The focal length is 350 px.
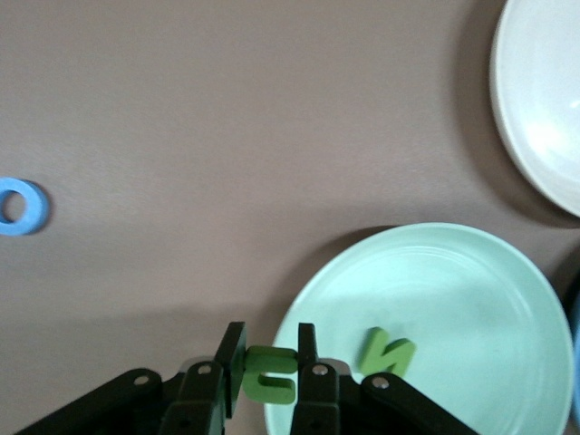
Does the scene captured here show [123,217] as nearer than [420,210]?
Yes

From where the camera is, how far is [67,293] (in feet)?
0.676

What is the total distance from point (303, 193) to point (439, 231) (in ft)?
0.284

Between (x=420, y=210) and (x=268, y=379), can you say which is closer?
(x=268, y=379)

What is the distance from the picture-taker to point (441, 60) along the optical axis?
233mm

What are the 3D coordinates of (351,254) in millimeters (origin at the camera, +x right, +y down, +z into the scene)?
(34, 19, 203)

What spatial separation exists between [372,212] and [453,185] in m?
0.061

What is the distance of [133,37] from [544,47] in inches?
10.50

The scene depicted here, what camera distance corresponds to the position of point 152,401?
0.107 meters

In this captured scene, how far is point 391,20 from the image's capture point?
0.745 ft

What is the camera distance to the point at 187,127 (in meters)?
0.212

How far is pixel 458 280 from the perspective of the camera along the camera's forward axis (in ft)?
0.760

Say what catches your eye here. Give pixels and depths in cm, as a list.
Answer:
- green letter (257, 389): 15.0 cm

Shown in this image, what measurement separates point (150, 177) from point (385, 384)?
171 mm

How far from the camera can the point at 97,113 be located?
20.4cm

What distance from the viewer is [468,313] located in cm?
23.6

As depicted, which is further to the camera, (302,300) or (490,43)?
(490,43)

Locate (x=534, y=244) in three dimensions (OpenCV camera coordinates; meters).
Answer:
(0.172, 0.016, 0.248)
